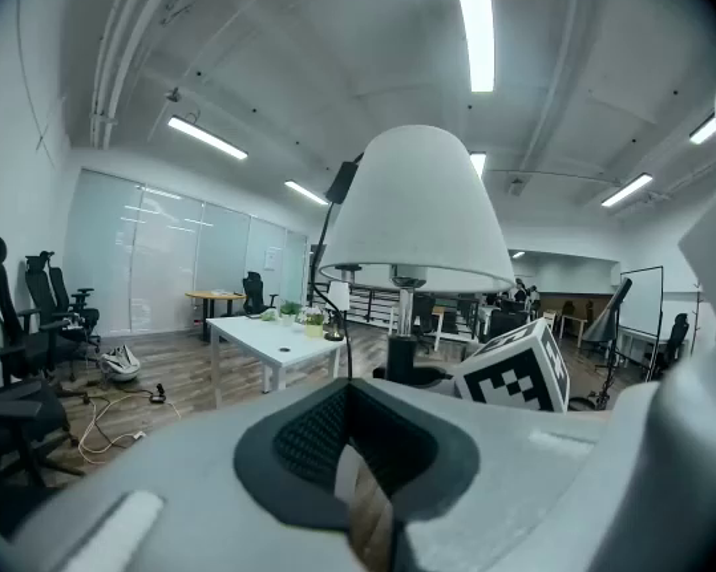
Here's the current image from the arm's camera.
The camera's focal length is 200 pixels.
**Question:** What's the range from the camera to the spot at [485, 362]? Report lengths in meters.
**Answer:** 0.13 meters.

**Question:** I need to know if the spot at [295, 216] is closer than 2 meters to the camera.
**Answer:** No.

**Question:** Farther one, the spot at [229, 348] or the spot at [299, 171]?
**Answer:** The spot at [299, 171].

**Question:** distance camera the spot at [423, 348]
Report lengths in meters.
**Answer:** 3.44 meters.

**Question:** How far is the spot at [296, 165] away from the spot at [423, 348]? Report lengths in meters.
**Answer:** 4.56 meters.

